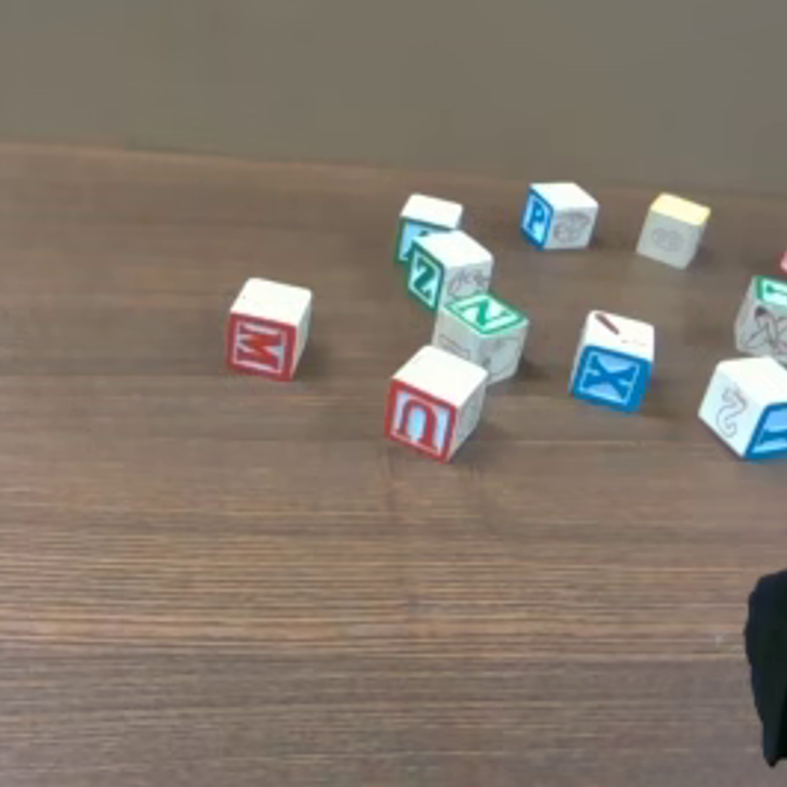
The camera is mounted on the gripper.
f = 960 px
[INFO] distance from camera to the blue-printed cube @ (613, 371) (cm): 42.1
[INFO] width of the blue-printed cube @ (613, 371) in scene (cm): 3.3
